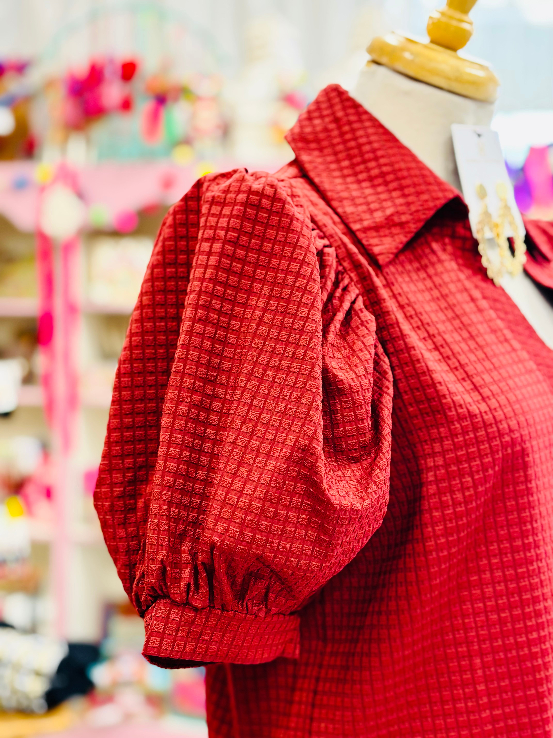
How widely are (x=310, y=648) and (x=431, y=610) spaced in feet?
0.40

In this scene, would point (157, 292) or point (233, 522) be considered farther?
point (157, 292)

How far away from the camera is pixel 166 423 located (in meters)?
0.58

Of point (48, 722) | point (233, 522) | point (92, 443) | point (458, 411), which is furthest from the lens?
point (92, 443)

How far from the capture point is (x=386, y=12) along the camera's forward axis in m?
2.72

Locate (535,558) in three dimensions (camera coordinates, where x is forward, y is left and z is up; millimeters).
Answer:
(675, -241, -175)

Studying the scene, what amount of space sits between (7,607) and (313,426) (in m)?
2.49

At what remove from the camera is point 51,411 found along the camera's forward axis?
2498 millimetres

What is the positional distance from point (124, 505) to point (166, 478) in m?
0.10

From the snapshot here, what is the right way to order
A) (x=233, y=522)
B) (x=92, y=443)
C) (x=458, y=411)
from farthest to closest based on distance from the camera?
(x=92, y=443) → (x=458, y=411) → (x=233, y=522)

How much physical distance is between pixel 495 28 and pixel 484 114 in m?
2.28

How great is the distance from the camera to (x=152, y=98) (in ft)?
7.77

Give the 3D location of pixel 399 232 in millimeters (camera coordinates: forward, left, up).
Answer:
(706, -120, 132)

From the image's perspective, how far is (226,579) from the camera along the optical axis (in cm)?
56

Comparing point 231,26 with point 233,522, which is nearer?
point 233,522

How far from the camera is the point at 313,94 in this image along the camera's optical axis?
109 inches

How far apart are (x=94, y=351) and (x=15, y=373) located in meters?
0.29

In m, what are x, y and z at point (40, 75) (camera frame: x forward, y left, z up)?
(2.74, 0.89, 1.11)

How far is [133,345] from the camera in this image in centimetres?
66

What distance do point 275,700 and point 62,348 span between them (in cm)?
196

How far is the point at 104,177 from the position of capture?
7.82ft

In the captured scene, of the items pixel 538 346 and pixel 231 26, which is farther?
pixel 231 26

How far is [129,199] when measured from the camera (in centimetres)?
237
